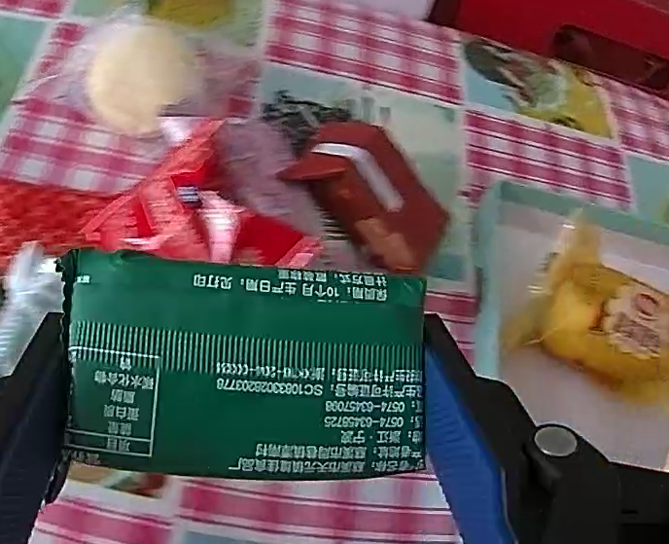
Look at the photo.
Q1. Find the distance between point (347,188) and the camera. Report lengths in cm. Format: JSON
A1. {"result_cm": 24.7}

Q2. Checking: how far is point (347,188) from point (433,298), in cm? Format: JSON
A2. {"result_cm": 7.3}

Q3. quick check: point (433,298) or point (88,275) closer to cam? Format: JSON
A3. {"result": "point (88,275)"}

